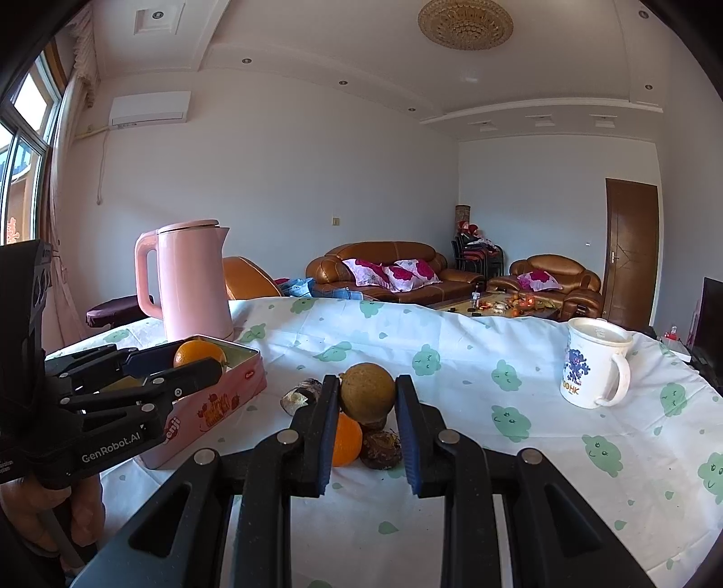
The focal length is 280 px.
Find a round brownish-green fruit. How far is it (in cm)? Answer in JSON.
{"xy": [367, 384], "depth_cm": 10.7}
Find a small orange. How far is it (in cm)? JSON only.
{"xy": [194, 350], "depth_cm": 16.0}
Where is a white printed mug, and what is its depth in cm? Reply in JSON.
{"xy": [598, 346], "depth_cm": 23.1}
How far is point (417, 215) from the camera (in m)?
3.834
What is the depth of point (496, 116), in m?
2.868
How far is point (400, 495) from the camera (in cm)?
17.8
